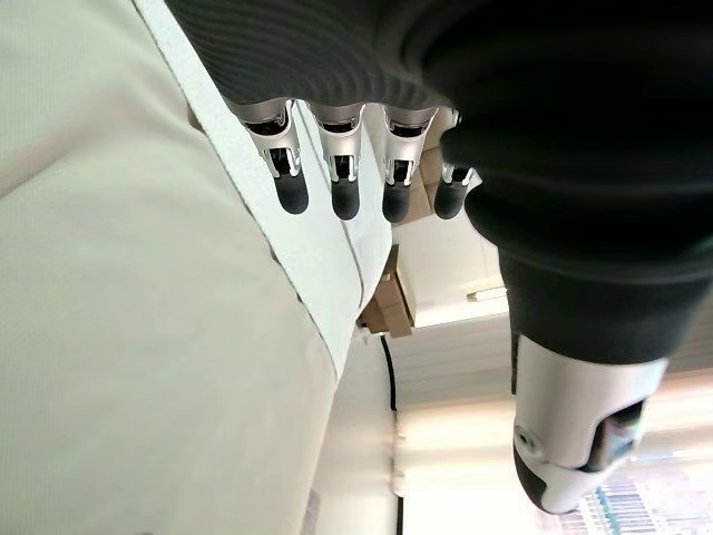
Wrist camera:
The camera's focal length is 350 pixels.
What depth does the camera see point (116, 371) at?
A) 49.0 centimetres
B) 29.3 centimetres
B
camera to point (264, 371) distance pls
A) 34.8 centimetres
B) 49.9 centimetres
B
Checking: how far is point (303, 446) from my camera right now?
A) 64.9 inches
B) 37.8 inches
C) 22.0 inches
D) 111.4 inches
C
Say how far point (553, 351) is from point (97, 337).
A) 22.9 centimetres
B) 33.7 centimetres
B
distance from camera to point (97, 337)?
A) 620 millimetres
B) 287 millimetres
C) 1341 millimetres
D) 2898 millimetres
B
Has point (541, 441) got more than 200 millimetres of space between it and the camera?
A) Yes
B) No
B
